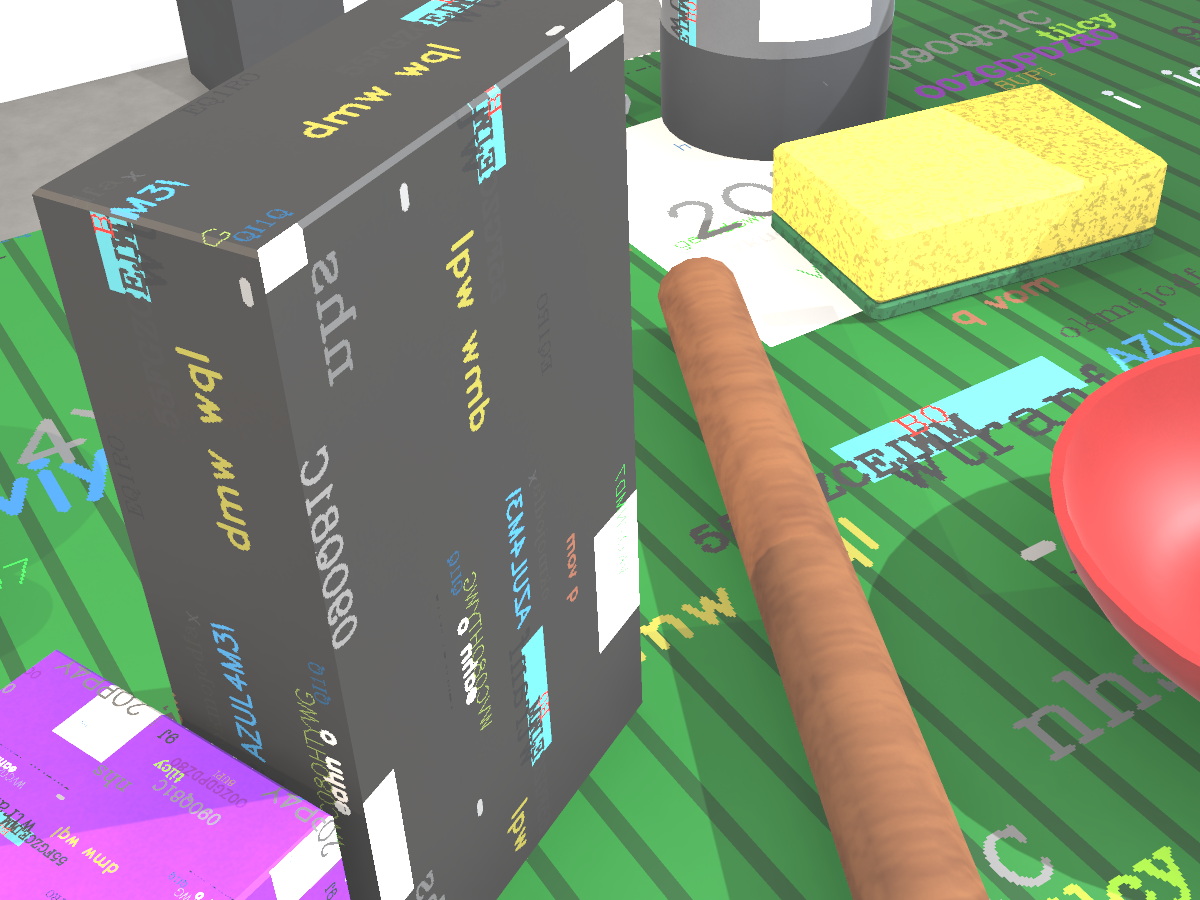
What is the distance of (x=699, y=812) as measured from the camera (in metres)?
0.34

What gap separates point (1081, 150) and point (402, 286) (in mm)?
348

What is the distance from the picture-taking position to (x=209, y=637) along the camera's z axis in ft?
0.85

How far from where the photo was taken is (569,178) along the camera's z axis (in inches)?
10.45

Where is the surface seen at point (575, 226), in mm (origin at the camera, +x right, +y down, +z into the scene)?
(-4, -39, 272)

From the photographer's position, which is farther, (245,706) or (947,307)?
(947,307)

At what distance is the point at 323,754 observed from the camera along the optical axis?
0.854 ft

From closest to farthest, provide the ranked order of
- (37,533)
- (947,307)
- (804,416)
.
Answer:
(37,533) < (804,416) < (947,307)

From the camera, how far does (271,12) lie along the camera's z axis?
2.65 metres

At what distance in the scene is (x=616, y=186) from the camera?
28.1 cm

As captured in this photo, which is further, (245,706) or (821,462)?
(821,462)

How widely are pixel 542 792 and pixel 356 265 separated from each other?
148 millimetres

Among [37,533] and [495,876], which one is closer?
[495,876]

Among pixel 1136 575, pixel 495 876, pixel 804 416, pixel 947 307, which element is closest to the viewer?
pixel 495 876

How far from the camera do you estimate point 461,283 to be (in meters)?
0.24

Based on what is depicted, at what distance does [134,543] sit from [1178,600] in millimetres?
252

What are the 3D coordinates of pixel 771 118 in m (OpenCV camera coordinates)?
(0.063, -0.121, 0.575)

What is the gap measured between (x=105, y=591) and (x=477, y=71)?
0.712 feet

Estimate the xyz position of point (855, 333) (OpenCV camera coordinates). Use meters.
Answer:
(0.080, -0.036, 0.489)

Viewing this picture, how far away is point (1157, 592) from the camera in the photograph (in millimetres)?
381

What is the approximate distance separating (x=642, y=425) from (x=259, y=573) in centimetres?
22.5

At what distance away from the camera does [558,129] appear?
258mm

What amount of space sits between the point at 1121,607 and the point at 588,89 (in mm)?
161
